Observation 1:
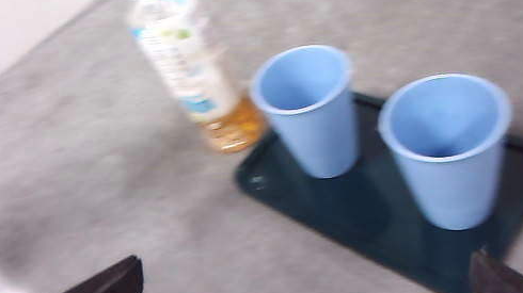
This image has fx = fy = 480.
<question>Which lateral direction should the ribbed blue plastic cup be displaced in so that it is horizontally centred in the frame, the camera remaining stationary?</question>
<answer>Left.</answer>
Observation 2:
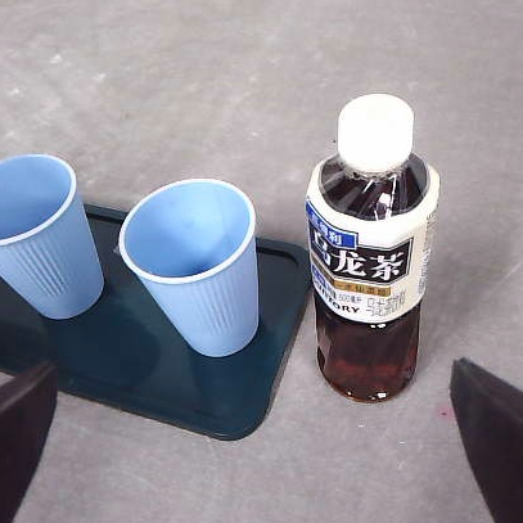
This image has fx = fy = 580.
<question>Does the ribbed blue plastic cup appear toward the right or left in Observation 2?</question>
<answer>Left.</answer>
